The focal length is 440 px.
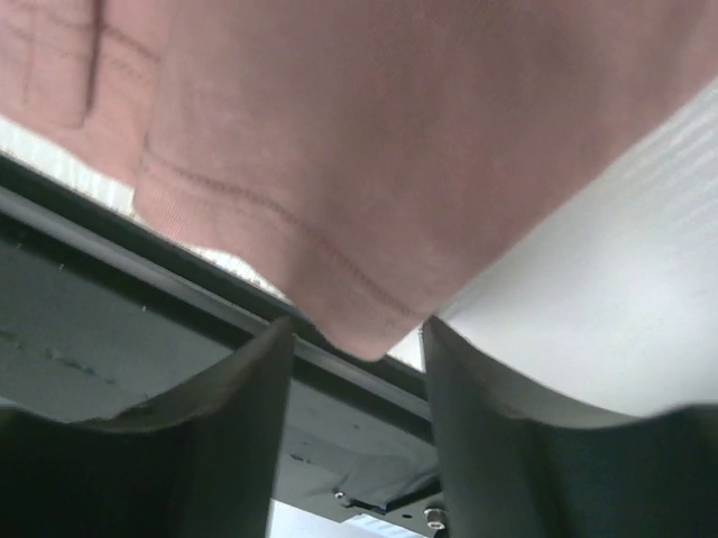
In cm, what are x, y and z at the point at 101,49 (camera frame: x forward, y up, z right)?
(10.5, 5.3, -6.2)

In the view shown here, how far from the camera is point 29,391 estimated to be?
0.21 m

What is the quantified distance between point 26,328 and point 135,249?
0.239ft

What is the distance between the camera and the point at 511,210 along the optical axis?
0.12 metres

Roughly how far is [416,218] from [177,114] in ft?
0.22

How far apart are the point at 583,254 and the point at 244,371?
0.337 feet

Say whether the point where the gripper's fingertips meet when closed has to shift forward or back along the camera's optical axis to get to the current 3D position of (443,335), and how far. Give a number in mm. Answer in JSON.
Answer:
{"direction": "back", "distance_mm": 28}

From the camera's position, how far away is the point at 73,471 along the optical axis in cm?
4.0

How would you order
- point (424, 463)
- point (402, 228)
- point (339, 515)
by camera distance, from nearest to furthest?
point (402, 228), point (424, 463), point (339, 515)

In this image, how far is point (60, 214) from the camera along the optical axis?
14.4 centimetres

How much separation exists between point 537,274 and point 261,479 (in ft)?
0.32

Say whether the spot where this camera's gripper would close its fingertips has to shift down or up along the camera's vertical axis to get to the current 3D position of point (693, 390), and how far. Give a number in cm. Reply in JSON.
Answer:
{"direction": "down", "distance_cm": 3.0}

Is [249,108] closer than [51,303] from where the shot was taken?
Yes

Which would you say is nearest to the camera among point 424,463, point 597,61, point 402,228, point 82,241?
point 597,61

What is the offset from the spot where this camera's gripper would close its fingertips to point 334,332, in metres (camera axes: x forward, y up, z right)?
(-0.003, -0.002, -0.007)

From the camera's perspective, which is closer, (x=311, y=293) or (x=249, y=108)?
(x=249, y=108)

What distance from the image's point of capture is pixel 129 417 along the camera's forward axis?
70mm

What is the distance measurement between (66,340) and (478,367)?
0.560 ft

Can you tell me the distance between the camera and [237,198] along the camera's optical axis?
12.4 centimetres

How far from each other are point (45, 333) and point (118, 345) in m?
0.03

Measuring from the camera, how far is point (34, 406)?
220mm

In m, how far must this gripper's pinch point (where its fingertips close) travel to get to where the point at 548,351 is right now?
0.07

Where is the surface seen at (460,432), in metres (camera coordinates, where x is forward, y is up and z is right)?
(0.088, -0.032, 0.020)

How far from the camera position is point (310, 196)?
0.12 m

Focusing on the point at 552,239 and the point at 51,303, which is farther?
the point at 51,303

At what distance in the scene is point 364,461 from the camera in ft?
0.75

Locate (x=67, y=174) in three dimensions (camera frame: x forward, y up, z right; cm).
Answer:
(13.1, 2.9, -8.7)
